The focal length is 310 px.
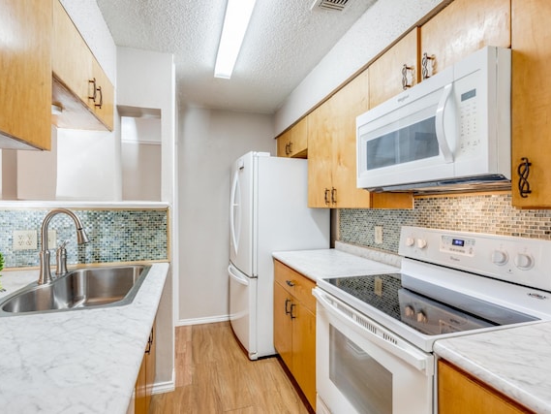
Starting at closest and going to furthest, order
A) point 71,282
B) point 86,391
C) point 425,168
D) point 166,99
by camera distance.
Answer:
1. point 86,391
2. point 425,168
3. point 71,282
4. point 166,99

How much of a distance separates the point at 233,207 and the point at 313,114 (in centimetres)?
114

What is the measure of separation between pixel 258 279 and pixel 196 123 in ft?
6.15

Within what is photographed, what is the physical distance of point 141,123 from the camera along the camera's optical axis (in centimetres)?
280

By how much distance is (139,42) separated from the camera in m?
2.07

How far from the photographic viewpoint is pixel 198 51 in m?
2.22

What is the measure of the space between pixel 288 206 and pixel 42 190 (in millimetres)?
1731

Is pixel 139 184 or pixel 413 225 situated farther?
pixel 139 184

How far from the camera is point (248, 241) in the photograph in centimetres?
255

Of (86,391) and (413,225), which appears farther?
(413,225)

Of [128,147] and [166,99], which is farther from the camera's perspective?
[128,147]

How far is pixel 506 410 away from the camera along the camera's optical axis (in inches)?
27.5

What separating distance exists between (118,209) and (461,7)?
2054 millimetres

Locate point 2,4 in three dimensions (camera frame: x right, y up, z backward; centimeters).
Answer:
(-69, 51, -77)

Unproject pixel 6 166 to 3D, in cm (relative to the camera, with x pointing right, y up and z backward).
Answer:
(-161, 24, -183)

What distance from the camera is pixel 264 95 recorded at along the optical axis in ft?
9.94

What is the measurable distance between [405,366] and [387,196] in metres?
1.02

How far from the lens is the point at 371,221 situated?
2253 millimetres

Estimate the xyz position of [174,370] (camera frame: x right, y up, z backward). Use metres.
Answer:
(-0.76, -1.24, -2.32)

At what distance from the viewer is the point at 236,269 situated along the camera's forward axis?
291cm

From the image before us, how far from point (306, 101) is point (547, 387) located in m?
2.36

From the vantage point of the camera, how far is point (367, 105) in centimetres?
176

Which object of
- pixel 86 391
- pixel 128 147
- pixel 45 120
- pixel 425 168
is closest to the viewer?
pixel 86 391
